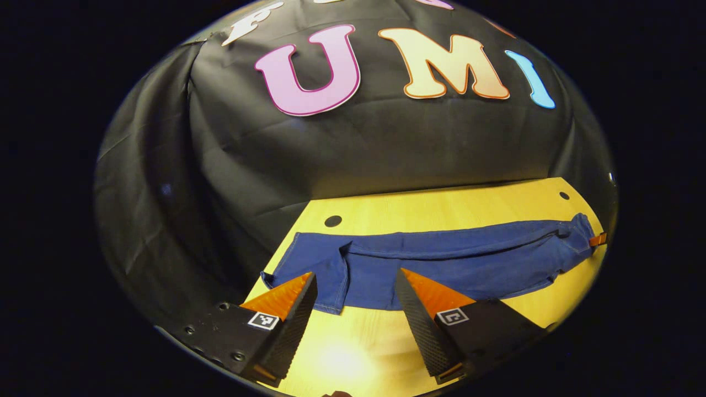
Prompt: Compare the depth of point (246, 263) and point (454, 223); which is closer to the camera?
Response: Point (454, 223)

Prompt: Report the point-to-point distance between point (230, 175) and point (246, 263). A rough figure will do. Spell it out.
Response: Seventeen inches

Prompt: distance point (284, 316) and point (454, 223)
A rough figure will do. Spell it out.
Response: Seventeen inches

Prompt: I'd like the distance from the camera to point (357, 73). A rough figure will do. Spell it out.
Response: Twelve inches

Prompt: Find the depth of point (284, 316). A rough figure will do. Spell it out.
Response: Three inches

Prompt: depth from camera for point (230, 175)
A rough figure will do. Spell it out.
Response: Twenty-two inches

